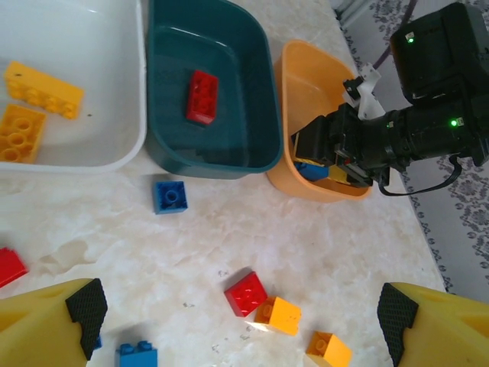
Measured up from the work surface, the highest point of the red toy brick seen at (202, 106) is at 26 mm.
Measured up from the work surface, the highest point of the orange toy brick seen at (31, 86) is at 35 mm.
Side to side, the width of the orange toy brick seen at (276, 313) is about 47 mm.
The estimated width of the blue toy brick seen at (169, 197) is 34 mm.
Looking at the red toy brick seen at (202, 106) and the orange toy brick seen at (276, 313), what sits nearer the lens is the orange toy brick.
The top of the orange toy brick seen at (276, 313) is 32 mm above the work surface.
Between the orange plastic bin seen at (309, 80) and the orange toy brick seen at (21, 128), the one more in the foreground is the orange toy brick.
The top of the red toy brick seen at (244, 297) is 19 mm above the work surface.
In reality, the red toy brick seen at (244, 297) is 42 mm wide.
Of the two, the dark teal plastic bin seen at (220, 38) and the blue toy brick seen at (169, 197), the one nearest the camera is the blue toy brick.
